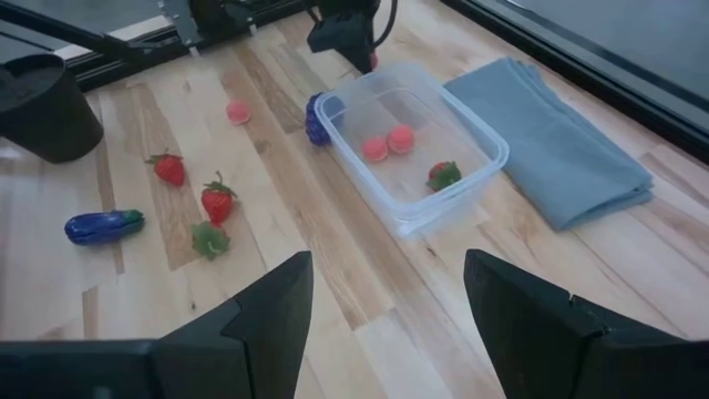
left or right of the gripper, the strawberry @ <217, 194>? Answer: Easy: left.
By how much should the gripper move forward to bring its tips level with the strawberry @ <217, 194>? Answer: About 10.5 inches, forward only.
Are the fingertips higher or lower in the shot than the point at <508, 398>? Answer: The fingertips are higher in the shot.
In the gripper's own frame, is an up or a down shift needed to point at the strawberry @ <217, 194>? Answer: Go down.
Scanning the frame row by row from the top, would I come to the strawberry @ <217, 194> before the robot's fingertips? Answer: Yes.
